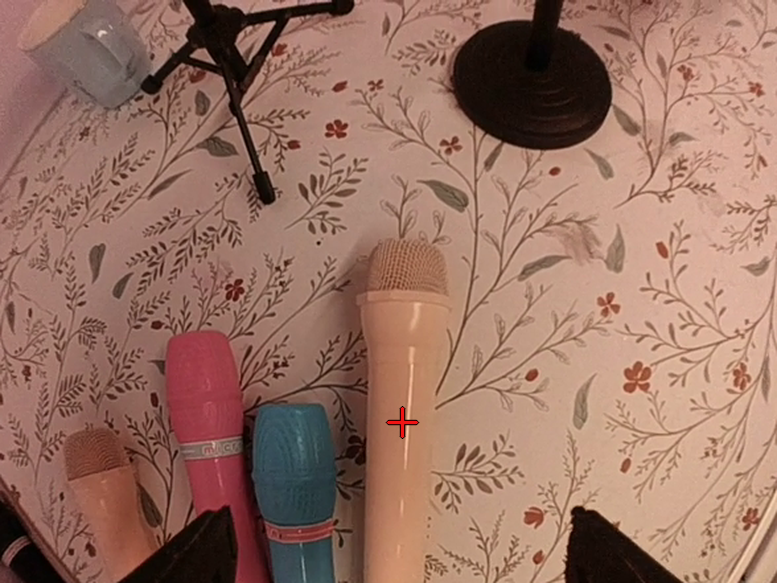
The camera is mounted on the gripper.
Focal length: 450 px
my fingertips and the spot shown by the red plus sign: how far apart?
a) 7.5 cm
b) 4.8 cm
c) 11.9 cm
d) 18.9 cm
c)
